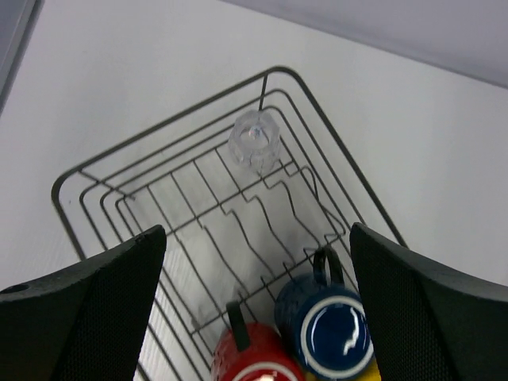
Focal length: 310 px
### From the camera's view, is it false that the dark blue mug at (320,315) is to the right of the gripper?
No

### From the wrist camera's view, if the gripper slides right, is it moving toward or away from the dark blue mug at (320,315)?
Toward

